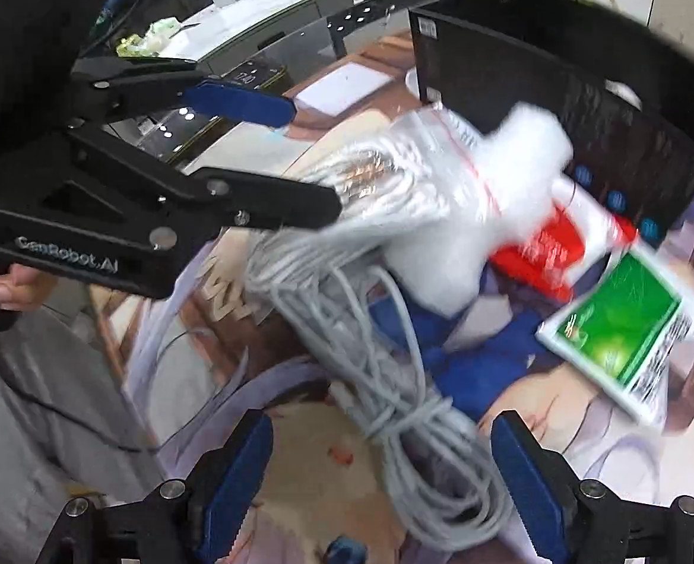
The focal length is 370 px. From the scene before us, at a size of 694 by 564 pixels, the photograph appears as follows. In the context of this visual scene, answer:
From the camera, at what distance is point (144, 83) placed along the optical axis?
0.142 metres

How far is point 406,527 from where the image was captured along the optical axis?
0.128 m

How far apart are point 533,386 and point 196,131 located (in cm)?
32.4

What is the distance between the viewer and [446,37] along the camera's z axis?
0.167 m

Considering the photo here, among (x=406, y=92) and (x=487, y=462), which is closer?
(x=487, y=462)

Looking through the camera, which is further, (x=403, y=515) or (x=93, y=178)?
(x=403, y=515)

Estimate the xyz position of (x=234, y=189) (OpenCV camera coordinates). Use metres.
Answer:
(-0.041, -0.034, 0.125)

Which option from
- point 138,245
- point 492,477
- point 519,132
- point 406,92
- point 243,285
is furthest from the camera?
point 406,92

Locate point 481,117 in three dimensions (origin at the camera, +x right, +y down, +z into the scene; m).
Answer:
(0.077, -0.101, 0.192)

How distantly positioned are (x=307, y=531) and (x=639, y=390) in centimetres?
17.0

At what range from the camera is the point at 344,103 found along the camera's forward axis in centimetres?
26.4

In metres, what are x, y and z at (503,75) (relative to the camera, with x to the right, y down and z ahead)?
(0.077, -0.111, 0.155)

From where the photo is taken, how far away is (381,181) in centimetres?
15.8

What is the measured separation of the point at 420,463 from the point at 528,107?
0.181m

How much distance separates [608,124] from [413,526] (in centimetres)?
20.2

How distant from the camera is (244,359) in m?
0.184

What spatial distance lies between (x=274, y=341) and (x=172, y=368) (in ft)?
0.228

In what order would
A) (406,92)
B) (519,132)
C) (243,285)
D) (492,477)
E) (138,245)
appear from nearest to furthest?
(138,245), (492,477), (519,132), (243,285), (406,92)

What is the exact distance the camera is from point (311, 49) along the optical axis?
0.380m

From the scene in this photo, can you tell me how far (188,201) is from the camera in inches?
4.33

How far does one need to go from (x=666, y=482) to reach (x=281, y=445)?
0.622ft

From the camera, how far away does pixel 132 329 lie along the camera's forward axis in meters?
0.217

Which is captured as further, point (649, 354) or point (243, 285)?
point (243, 285)
